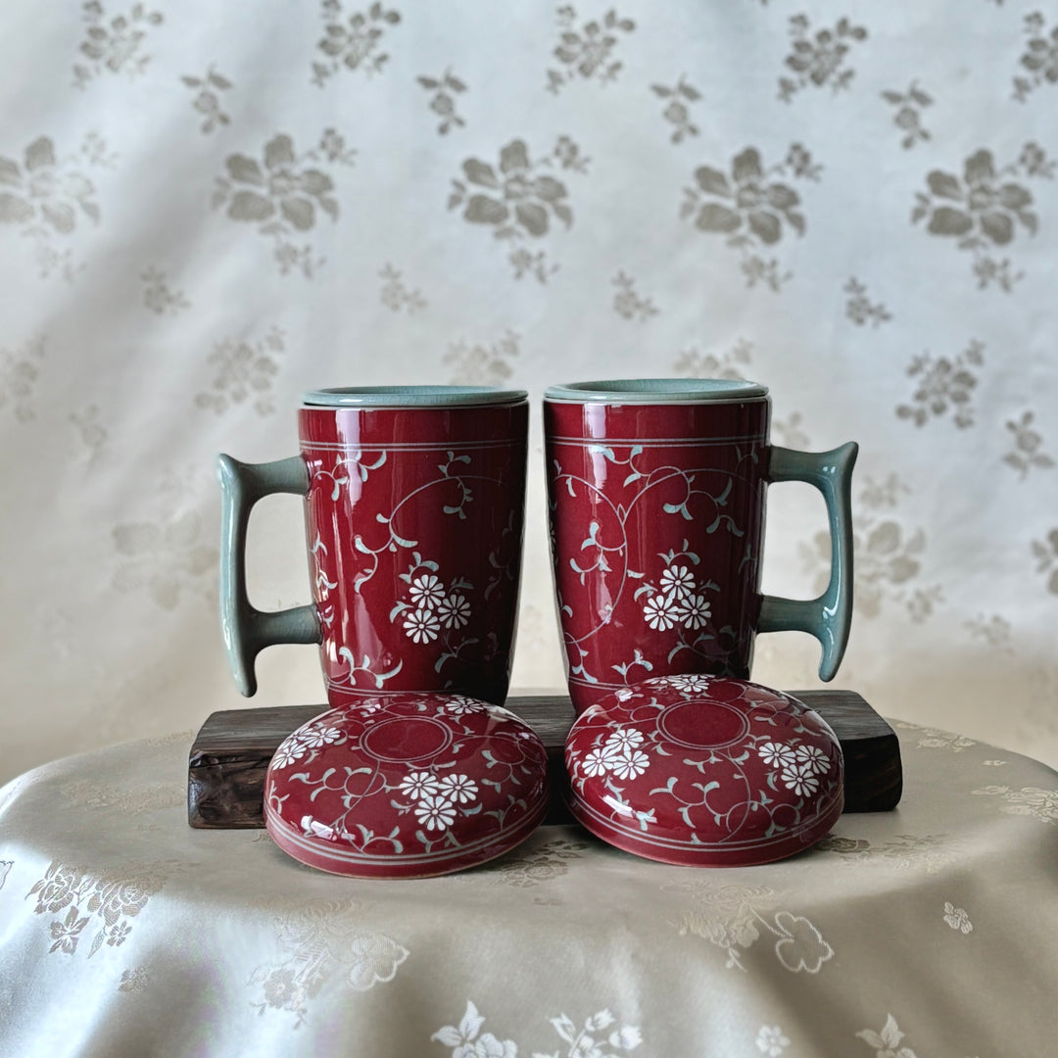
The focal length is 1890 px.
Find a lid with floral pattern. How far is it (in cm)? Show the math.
Pixel: (407, 788)
Opposite edges: (264, 802), (546, 770)
Size in pixels = √((546 - 264)² + (802 - 770)²) = 284 px
Physical size ≈ 10.0 cm
Distance = focal length · physical size / size in pixels = 1890 · 10.0 / 284 = 66.5 cm
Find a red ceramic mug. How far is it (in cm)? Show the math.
Pixel: (677, 531)
Opposite edges: (636, 379), (715, 674)
Size in pixels = √((715 - 636)² + (674 - 379)²) = 305 px
Physical size ≈ 12.0 cm
Distance = focal length · physical size / size in pixels = 1890 · 12.0 / 305 = 74.4 cm
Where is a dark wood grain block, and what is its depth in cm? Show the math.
Pixel: (553, 716)
Opposite edges: (187, 769), (896, 743)
Size in pixels = √((896 - 187)² + (769 - 743)²) = 709 px
Physical size ≈ 27.3 cm
Distance = focal length · physical size / size in pixels = 1890 · 27.3 / 709 = 72.8 cm
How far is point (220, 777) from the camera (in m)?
0.72
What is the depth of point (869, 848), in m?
0.69
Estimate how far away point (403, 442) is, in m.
0.72
